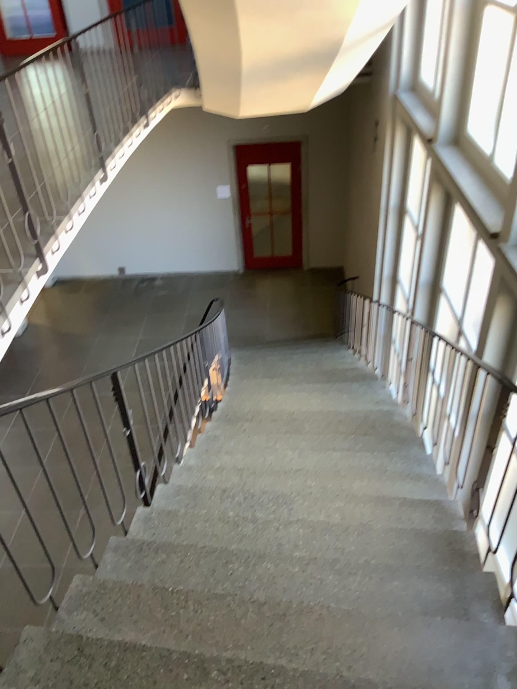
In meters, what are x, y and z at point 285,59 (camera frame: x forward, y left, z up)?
(4.28, -0.21, 2.09)

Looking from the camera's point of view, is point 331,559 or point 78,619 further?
point 331,559

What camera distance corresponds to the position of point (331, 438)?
156 inches

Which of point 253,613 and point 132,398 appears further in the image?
point 132,398

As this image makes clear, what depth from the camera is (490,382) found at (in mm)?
2609

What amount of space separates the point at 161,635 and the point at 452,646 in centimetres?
97

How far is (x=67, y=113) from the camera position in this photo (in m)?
3.58

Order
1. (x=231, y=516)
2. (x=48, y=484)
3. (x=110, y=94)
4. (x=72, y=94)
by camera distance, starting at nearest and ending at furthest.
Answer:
(x=48, y=484)
(x=231, y=516)
(x=72, y=94)
(x=110, y=94)

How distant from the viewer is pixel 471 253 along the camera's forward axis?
4035 mm

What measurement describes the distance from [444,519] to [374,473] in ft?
2.06

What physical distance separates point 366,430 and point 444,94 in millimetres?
2519

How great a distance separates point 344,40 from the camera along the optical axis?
167 inches

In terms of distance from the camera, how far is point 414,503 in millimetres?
2973

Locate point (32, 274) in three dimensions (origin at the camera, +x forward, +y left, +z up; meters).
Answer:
(3.18, 1.25, 0.35)

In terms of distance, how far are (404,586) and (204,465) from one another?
1623 millimetres

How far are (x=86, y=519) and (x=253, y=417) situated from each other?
7.33 feet

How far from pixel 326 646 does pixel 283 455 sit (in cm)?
182

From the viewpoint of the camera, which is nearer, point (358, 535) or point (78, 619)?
point (78, 619)

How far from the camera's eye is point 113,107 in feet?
14.7

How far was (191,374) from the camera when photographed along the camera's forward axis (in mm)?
4012

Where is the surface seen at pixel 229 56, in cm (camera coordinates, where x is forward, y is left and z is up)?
(416, 21, 205)

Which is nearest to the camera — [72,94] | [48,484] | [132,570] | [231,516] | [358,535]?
[48,484]

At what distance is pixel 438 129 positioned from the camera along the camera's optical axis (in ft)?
14.0
